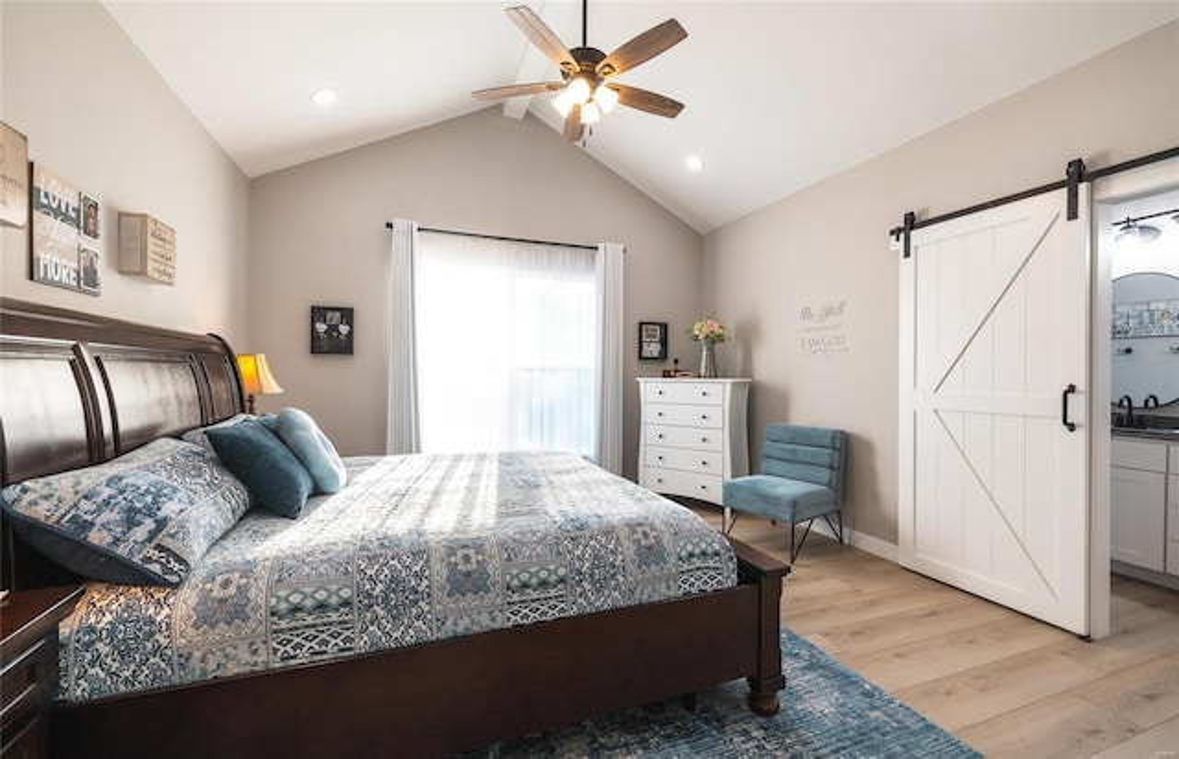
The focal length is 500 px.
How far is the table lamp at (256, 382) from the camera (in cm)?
306.1
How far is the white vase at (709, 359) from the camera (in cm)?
462.9
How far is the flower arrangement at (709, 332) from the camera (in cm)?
448.8
